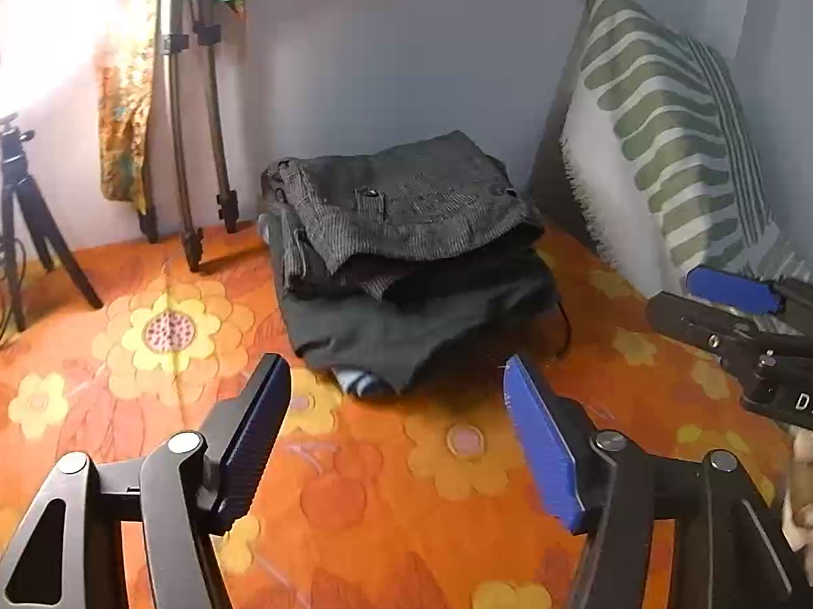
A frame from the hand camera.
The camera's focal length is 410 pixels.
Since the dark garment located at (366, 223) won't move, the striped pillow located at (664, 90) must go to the left in the image to meet it.
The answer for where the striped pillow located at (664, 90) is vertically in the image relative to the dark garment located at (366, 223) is up.
